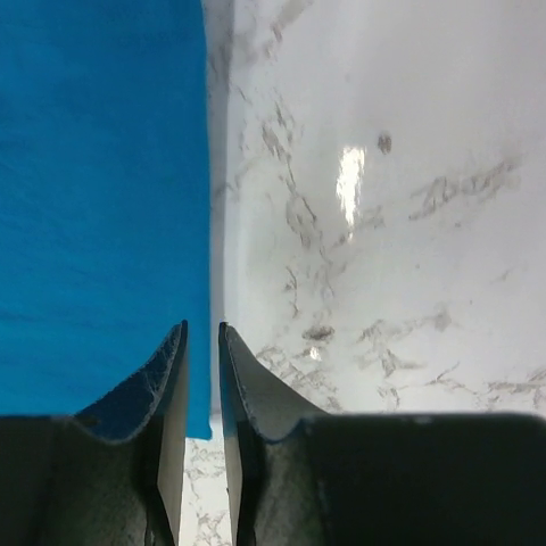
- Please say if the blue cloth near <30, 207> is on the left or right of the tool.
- Looks like left.
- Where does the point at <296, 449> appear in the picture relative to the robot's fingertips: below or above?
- In the picture, the point at <296, 449> is below the robot's fingertips.
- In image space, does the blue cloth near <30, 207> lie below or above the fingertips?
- In the frame, the blue cloth near <30, 207> is above the fingertips.
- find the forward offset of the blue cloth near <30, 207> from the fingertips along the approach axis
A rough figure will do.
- Approx. 0.06 m.
